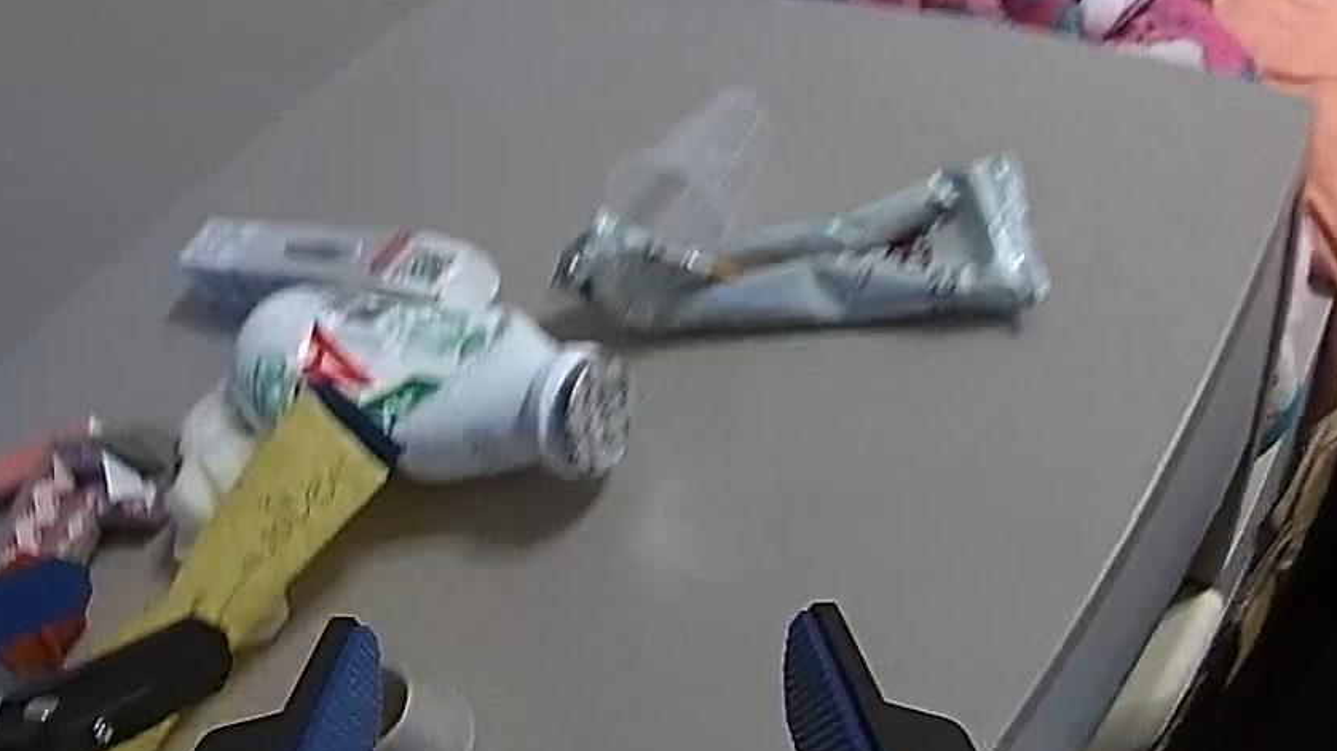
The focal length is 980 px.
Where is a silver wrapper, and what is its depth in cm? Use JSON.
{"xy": [937, 251], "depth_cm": 26.3}
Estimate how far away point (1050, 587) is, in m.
0.198
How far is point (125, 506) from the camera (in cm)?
31.7
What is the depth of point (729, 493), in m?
0.249
